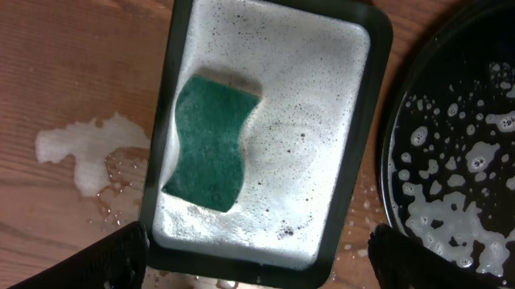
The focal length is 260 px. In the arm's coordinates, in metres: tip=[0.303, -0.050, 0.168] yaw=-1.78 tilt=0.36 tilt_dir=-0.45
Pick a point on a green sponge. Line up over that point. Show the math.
Green sponge: at (215, 107)
Where the gripper would land: (244, 162)
Gap right in the image ≈ -0.026 m
Gap up in the image ≈ 0.052 m
Image right, in the arm's axes = (cos(yaw), sin(yaw)) = (cos(-1.78), sin(-1.78)) = (-0.208, -0.978)
Image up, in the arm's axes = (-sin(yaw), cos(yaw)) = (0.978, -0.208)
Move = gap right × image right + gap up × image up = -0.026 × (-0.208, -0.978) + 0.052 × (0.978, -0.208) = (0.056, 0.015) m
Goal = tip + move = (0.303, -0.050) + (0.056, 0.015) = (0.359, -0.035) m
Distance to move = √(0.056² + 0.015²) = 0.058 m
Lined up already (within 0.02 m)? 0.058 ≥ 0.02, so no
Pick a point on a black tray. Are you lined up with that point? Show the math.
Black tray: at (172, 260)
Where the gripper would land: (244, 162)
Gap right in the image ≈ -0.070 m
Gap up in the image ≈ -0.097 m
Image right, in the arm's axes = (cos(yaw), sin(yaw)) = (cos(-1.78), sin(-1.78)) = (-0.208, -0.978)
Image up, in the arm's axes = (-sin(yaw), cos(yaw)) = (0.978, -0.208)
Move = gap right × image right + gap up × image up = -0.070 × (-0.208, -0.978) + (-0.097) × (0.978, -0.208) = (-0.080, 0.089) m
Goal = tip + move = (0.303, -0.050) + (-0.080, 0.089) = (0.223, 0.039) m
Distance to move = √((-0.080)² + 0.089²) = 0.120 m
Lined up (within 0.02 m)? 0.120 ≥ 0.02, so no
